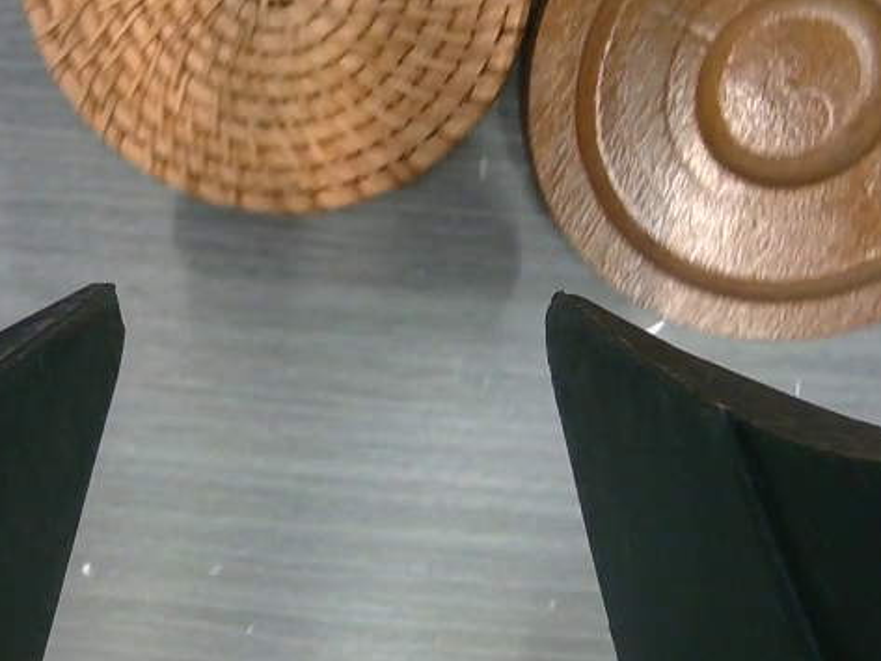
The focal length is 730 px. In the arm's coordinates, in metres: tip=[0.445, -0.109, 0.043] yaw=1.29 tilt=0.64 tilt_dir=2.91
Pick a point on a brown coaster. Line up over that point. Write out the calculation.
Brown coaster: pixel (734, 84)
Spot straight below the gripper: (337, 272)
Offset right in the picture ≈ 0.080 m
Offset up in the picture ≈ 0.045 m
Picture right, in the arm's axes = (cos(yaw), sin(yaw)) = (cos(1.29), sin(1.29)) = (0.277, 0.961)
Picture up, in the arm's axes = (-sin(yaw), cos(yaw)) = (-0.961, 0.277)
Move = offset right · picture right + offset up · picture up = 0.080 · (0.277, 0.961) + 0.045 · (-0.961, 0.277) = (-0.021, 0.089) m
Target = tip + move = (0.445, -0.109) + (-0.021, 0.089) = (0.424, -0.020) m
Distance to move = √((-0.021)² + 0.089²) = 0.091 m
Lined up to begin with (within 0.02 m)? 0.091 ≥ 0.02, so no
